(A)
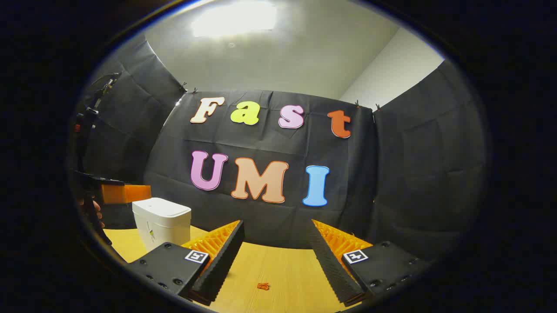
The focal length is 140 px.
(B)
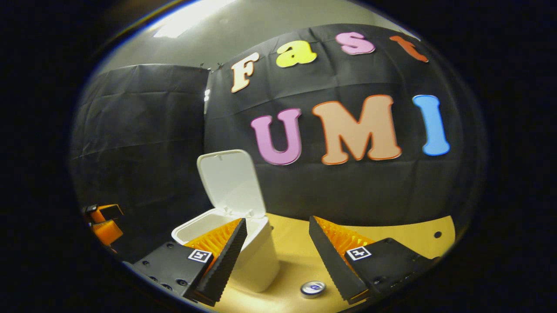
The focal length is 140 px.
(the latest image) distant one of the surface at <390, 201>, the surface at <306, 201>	surface at <306, 201>
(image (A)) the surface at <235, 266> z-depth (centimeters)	48
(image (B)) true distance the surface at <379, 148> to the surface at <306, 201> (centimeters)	45
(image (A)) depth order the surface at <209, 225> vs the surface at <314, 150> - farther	surface at <314, 150>
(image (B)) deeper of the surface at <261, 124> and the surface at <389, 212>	surface at <261, 124>
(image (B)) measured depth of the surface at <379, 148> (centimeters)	46
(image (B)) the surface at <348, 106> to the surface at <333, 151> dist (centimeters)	23
